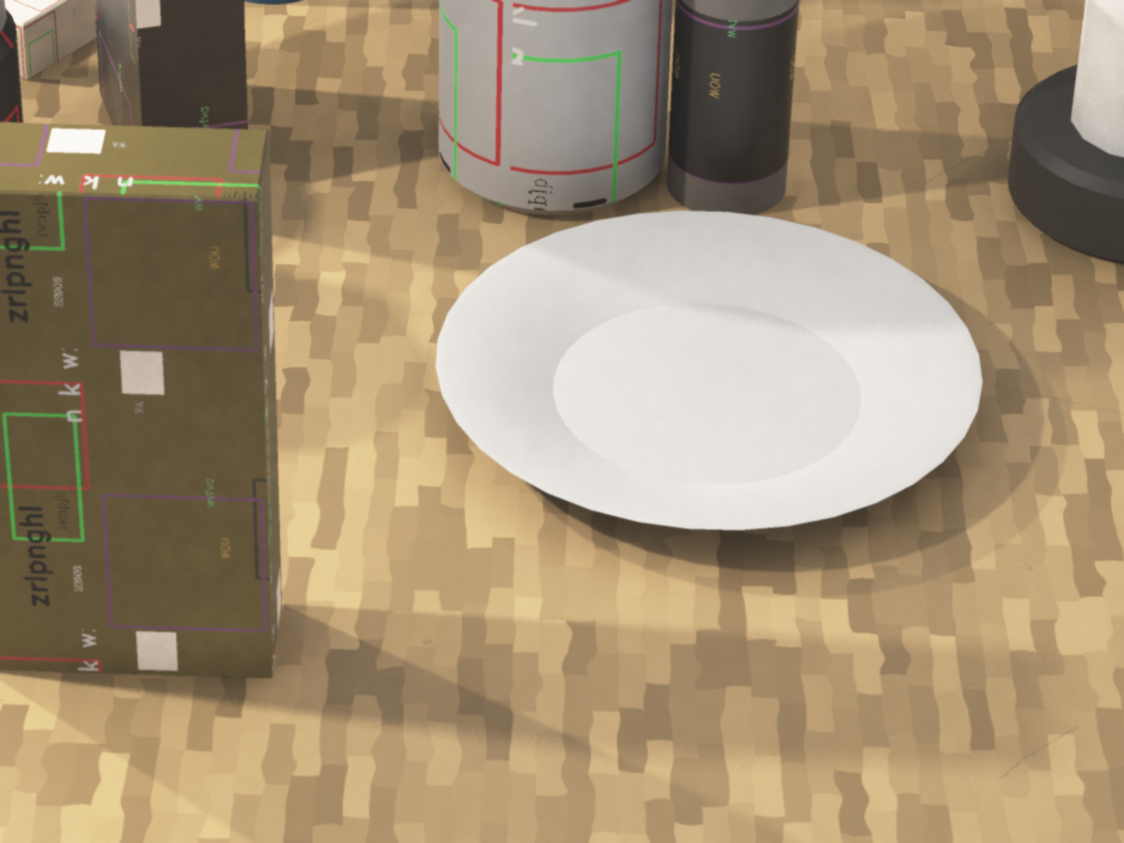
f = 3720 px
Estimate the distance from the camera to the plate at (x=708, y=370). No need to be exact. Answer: 1.3 m
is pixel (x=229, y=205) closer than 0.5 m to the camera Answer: No
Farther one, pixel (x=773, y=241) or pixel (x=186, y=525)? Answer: Pixel (x=773, y=241)
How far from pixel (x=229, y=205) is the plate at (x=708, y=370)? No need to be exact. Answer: 0.3 m
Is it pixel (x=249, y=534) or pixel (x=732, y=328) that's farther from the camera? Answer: Pixel (x=732, y=328)
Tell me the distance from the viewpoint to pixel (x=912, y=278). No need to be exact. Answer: 1.3 m
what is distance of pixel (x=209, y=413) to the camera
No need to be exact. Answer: 1.1 m
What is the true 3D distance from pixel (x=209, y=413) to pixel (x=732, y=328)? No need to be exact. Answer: 0.3 m
